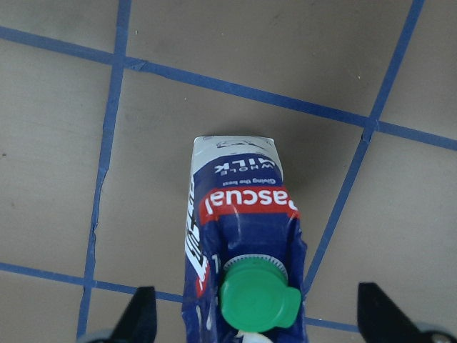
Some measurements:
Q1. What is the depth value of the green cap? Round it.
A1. 6 inches, roughly.

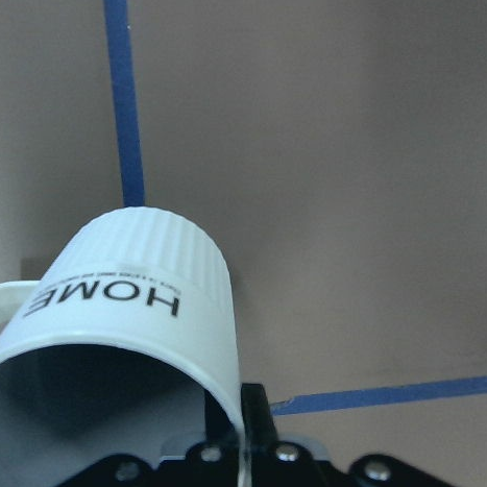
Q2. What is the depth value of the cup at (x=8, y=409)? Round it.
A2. 6 inches, roughly.

